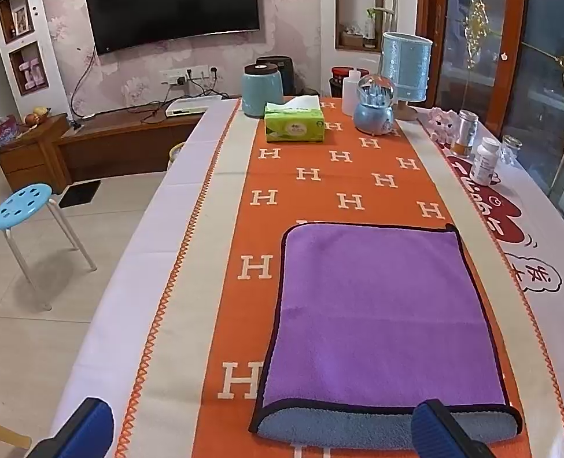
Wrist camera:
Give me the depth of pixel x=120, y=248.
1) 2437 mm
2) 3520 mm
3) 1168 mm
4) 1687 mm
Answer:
4
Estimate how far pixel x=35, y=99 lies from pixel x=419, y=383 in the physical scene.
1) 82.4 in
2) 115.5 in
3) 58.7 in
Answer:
2
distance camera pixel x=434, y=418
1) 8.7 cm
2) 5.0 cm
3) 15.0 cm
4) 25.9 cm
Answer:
1
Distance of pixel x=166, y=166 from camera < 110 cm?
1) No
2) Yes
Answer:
1
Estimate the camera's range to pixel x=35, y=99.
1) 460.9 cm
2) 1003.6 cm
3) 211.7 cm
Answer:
3
